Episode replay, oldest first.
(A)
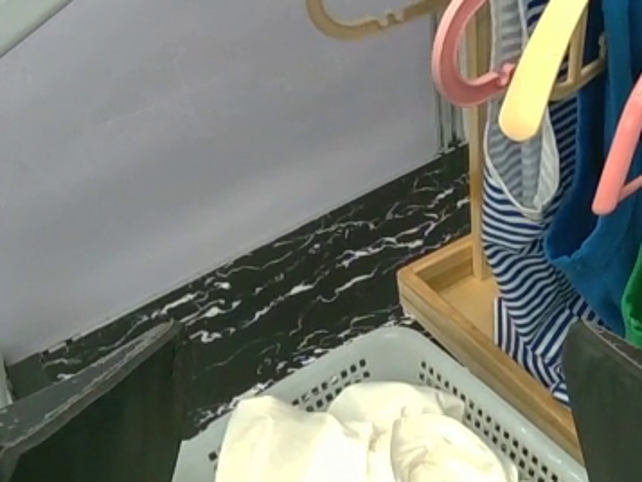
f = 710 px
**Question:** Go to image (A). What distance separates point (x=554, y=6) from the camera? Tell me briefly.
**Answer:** Relative to the camera, point (x=554, y=6) sits at a depth of 13.8 inches.

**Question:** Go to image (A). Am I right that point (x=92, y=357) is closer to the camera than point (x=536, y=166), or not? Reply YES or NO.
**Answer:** NO

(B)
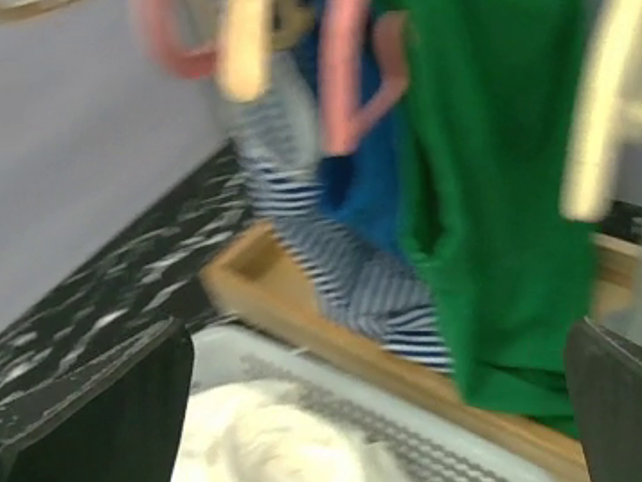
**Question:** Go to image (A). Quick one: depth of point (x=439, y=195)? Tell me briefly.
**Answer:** Point (x=439, y=195) has a depth from the camera of 39.0 inches.

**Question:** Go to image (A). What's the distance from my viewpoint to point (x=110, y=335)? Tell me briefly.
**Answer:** Relative to the camera, point (x=110, y=335) sits at a depth of 34.7 inches.

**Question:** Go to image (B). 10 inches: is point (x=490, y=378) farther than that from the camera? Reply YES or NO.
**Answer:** YES

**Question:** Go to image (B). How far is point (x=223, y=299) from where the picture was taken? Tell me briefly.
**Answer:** Point (x=223, y=299) appears at a camera distance of 30.6 inches.

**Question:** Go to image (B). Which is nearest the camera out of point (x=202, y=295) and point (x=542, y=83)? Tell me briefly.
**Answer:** Of point (x=202, y=295) and point (x=542, y=83), the lower depth value goes to point (x=542, y=83).

